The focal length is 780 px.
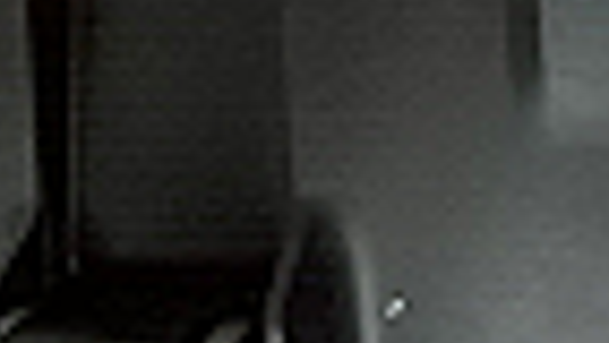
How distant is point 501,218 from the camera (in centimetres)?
38.9

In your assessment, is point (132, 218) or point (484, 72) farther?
point (132, 218)

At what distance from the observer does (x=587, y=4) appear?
14.16 inches

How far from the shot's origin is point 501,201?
15.26 inches

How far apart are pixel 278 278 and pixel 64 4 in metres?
0.265

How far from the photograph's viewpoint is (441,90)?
394 mm

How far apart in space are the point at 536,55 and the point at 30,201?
0.340 m

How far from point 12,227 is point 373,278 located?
0.261 metres

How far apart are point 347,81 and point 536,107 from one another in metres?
0.099

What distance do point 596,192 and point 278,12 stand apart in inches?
7.50

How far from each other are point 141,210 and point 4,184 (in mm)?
98

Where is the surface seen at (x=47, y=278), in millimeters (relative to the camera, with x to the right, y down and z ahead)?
(-169, 69, 520)

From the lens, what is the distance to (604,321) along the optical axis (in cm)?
37.4

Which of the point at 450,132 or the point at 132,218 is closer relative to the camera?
the point at 450,132

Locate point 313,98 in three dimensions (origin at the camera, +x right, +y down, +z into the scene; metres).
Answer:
(0.005, -0.040, 0.424)

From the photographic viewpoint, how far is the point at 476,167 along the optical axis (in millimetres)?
391

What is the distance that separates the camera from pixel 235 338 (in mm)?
398

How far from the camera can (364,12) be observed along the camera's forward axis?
1.336ft

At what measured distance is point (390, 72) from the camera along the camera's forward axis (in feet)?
1.327

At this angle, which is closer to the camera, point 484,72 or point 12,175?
point 484,72

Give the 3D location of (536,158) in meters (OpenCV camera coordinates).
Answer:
(0.113, -0.007, 0.379)
